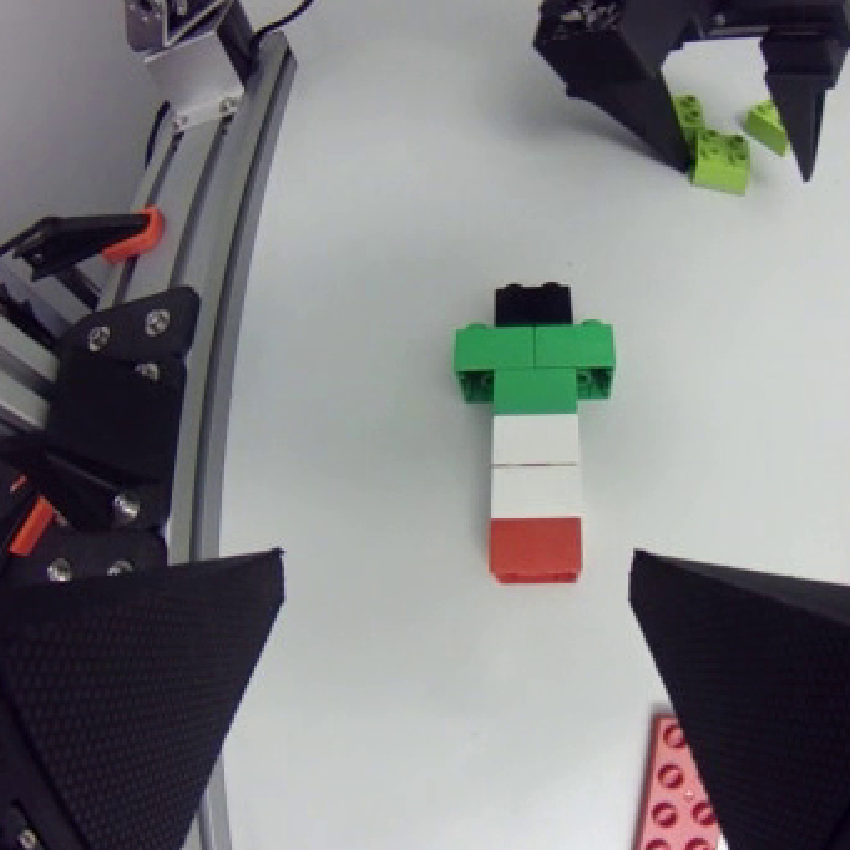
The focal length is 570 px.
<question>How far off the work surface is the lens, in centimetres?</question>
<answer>22.4 cm</answer>
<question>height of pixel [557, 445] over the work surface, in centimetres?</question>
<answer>3.1 cm</answer>
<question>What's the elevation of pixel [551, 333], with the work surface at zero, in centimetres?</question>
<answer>3.2 cm</answer>
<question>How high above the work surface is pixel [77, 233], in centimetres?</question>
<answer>6.3 cm</answer>
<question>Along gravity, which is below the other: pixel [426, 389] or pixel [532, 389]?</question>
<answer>pixel [426, 389]</answer>
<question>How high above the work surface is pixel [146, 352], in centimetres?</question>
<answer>4.6 cm</answer>
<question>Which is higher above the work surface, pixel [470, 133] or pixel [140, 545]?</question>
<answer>pixel [140, 545]</answer>
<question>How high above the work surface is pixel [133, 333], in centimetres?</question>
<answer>4.6 cm</answer>
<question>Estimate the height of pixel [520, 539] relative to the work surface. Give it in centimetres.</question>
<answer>3.2 cm</answer>
